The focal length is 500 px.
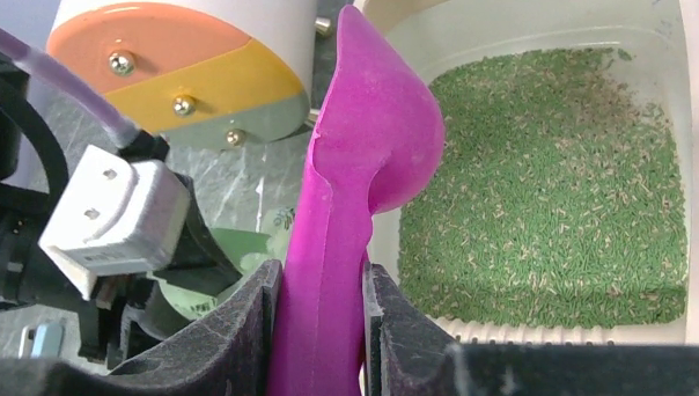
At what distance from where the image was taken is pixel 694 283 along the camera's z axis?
26.8 centimetres

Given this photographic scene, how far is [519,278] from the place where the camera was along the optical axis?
41.7cm

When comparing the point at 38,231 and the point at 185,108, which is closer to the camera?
the point at 38,231

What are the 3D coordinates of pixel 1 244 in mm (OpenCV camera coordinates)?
(-173, 23, 245)

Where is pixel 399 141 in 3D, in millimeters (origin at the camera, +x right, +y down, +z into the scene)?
(17, -19, 169)

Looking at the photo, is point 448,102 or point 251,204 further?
point 251,204

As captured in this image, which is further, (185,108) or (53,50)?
(185,108)

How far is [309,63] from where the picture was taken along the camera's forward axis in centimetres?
49.0

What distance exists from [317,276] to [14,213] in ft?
0.67

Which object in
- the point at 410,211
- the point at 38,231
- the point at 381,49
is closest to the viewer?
the point at 381,49

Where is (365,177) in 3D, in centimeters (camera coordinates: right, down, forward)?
(0.5, -0.6, 15.5)

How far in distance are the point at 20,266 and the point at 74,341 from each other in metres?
0.49

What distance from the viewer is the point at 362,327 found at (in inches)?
4.79

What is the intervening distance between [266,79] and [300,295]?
36.2cm

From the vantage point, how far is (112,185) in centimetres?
20.3

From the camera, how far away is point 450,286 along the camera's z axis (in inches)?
17.44

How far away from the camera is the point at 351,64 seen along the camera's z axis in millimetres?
176

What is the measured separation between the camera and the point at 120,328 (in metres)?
0.26

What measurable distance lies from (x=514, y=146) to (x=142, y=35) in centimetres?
33.1

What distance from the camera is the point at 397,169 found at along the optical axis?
16.7cm

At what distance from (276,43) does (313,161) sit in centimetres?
31.4

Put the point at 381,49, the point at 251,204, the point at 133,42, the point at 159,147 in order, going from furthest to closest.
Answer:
the point at 251,204
the point at 133,42
the point at 159,147
the point at 381,49

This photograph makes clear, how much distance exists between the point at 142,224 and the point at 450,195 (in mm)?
323
